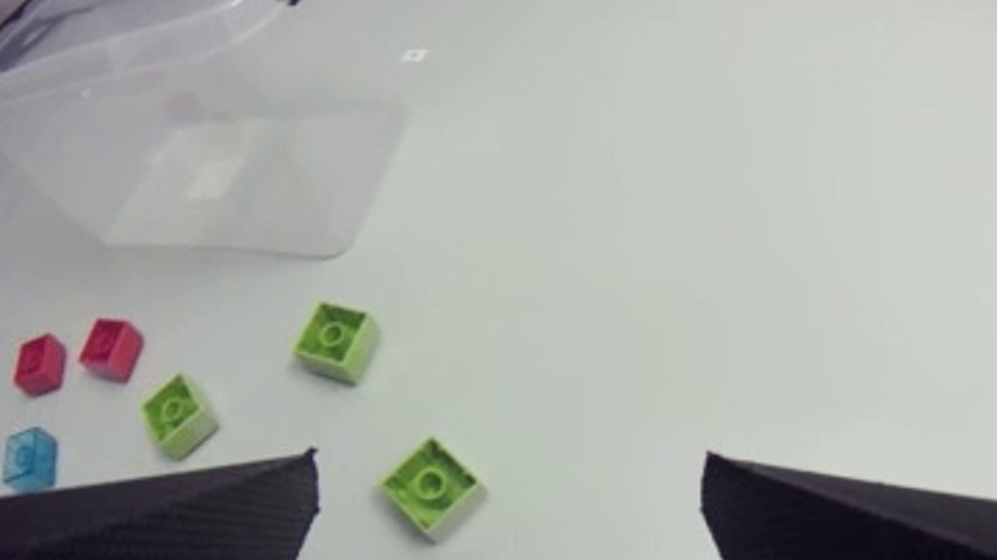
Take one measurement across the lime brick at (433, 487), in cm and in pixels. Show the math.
Actual size: about 3.5 cm
Edge pixels: (404, 517), (461, 460)
Apparent size = sqrt((461 - 404)^2 + (517 - 460)^2) = 81 px
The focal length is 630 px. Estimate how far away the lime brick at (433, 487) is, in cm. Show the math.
Distance = focal length * actual size / apparent size = 630 * 3.5 / 81 = 27.2 cm
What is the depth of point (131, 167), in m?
0.305
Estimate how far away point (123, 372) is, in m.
0.325
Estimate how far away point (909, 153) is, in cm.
34.6
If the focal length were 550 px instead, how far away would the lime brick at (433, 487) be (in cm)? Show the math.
Distance = focal length * actual size / apparent size = 550 * 3.5 / 81 = 23.8 cm
